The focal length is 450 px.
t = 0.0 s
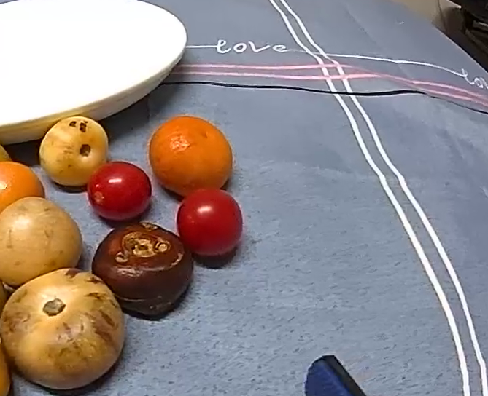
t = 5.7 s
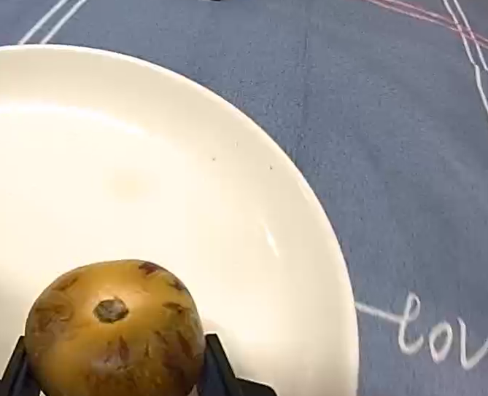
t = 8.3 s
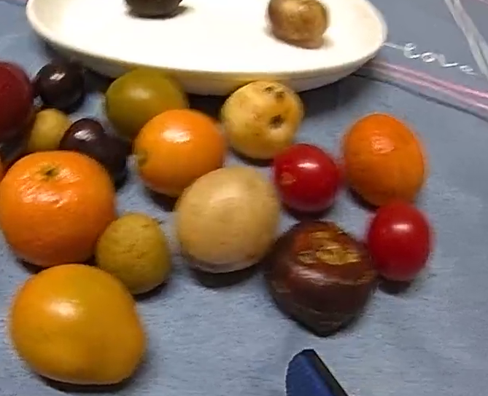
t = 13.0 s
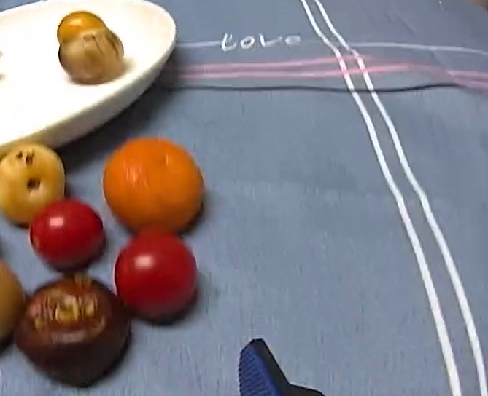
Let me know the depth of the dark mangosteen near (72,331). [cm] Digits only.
13.7
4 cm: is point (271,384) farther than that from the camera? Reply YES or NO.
YES.
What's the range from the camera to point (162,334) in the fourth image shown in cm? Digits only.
15.9
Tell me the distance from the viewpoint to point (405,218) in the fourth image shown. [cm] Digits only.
20.6
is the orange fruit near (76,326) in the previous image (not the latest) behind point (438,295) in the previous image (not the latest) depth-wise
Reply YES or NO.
NO.
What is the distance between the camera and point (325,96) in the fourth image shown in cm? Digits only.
27.9
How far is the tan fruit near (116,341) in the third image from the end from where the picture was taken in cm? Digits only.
9.1
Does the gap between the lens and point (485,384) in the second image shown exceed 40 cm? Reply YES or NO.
NO.
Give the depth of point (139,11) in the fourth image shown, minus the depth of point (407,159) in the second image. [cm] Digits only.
10.8
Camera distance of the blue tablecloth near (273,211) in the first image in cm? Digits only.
23.5
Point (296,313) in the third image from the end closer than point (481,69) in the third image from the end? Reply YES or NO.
YES.
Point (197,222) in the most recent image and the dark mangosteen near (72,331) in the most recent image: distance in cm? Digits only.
8.2
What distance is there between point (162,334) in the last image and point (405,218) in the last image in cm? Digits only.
12.4
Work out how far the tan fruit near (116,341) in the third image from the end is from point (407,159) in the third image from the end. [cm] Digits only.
18.8
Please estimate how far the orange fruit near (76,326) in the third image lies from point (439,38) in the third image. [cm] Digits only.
40.3
